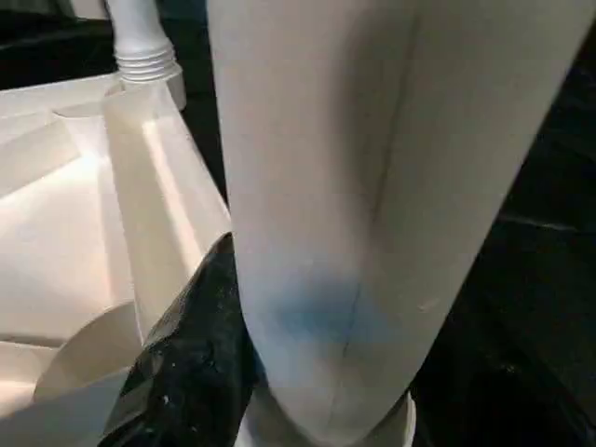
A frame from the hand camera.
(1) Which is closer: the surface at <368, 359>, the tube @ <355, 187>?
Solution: the tube @ <355, 187>
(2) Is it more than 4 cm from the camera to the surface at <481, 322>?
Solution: yes
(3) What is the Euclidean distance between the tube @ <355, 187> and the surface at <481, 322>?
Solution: 3.9 cm
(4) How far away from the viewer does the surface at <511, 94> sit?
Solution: 4.2 cm
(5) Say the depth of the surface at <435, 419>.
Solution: 7.1 cm
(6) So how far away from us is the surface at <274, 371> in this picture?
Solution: 7.4 cm
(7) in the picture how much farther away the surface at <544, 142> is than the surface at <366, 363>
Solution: 18.2 cm
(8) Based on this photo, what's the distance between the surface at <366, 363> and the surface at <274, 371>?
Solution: 1.9 cm
